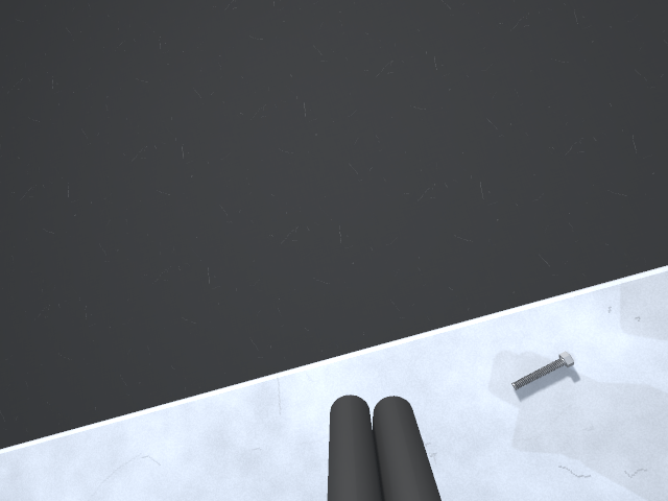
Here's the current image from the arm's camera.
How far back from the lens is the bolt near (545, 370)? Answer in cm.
21.0 centimeters.
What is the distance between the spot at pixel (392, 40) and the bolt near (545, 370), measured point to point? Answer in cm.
101.0 centimeters.
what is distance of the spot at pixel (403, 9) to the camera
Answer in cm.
105.7 centimeters.
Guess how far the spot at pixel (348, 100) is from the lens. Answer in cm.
103.9 centimeters.
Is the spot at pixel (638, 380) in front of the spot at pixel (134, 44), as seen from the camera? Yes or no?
Yes.
